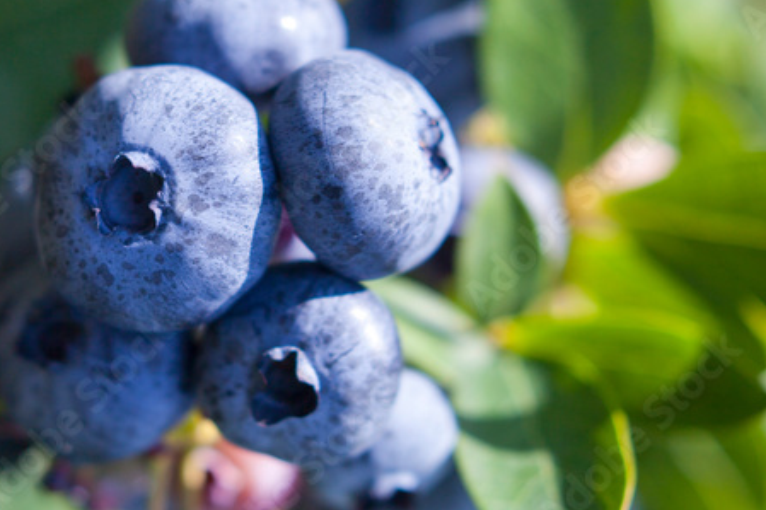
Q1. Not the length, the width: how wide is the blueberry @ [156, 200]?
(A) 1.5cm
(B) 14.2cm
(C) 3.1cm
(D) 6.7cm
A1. A

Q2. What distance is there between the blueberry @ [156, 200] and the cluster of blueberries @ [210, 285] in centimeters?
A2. 0.6cm

